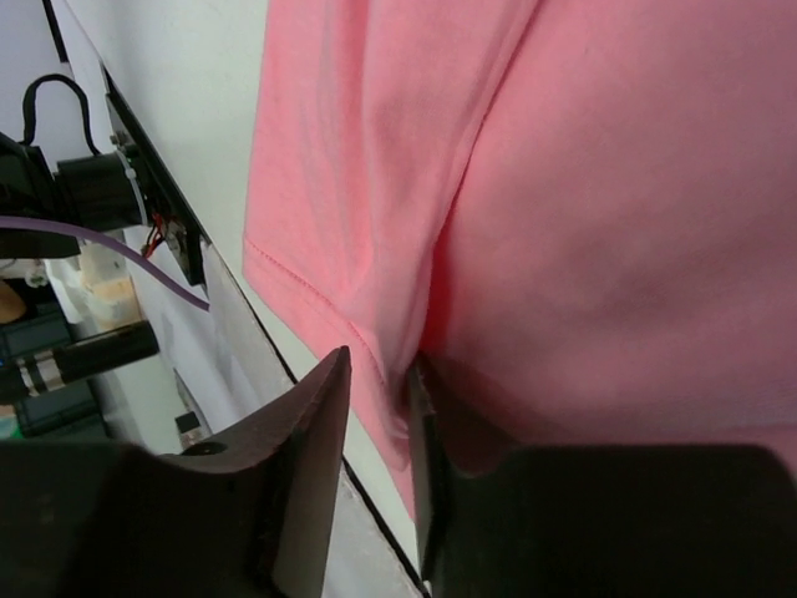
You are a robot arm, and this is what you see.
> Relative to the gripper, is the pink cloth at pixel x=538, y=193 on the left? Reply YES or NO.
NO.
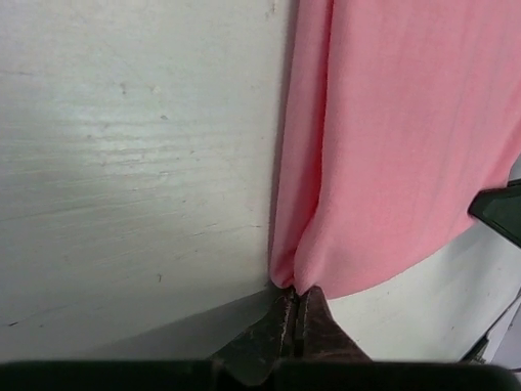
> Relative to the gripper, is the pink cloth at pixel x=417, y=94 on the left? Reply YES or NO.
NO.
